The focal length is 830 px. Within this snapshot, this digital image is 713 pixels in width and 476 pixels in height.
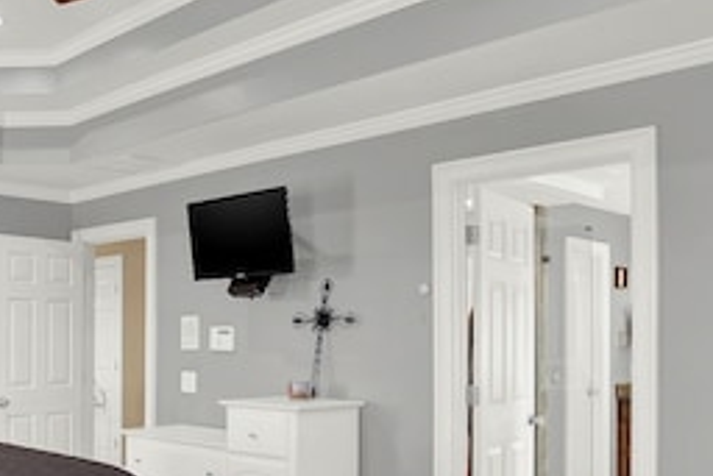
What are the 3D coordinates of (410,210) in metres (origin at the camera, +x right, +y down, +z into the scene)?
(0.21, -0.11, 3.94)

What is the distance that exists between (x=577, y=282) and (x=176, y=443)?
3525mm

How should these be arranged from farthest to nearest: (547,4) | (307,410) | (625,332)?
(625,332), (307,410), (547,4)

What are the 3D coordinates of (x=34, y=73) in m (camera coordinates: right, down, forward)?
(-1.66, -0.86, 4.15)

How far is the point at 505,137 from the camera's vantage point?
12.1ft

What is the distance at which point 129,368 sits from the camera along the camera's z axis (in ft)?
22.9

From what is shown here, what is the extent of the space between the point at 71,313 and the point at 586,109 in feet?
10.9

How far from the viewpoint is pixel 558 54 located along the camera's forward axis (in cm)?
327

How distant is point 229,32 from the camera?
352 cm

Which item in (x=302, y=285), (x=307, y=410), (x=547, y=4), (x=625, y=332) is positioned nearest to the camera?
(x=547, y=4)

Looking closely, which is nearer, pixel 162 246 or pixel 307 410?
pixel 307 410

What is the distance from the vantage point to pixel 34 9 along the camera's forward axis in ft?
11.6

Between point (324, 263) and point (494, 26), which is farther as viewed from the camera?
point (324, 263)

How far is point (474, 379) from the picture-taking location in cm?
379

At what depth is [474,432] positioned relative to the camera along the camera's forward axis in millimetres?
3768

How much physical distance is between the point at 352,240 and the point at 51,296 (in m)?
2.17

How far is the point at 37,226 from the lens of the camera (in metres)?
5.20

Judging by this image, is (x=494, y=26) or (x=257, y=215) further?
(x=257, y=215)

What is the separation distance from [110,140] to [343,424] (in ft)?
6.27

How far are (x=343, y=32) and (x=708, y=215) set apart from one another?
4.81ft

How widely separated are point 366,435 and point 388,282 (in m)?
0.73

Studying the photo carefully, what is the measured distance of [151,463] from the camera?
406 centimetres

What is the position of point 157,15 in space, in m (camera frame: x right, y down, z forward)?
(-0.87, -0.96, 3.62)
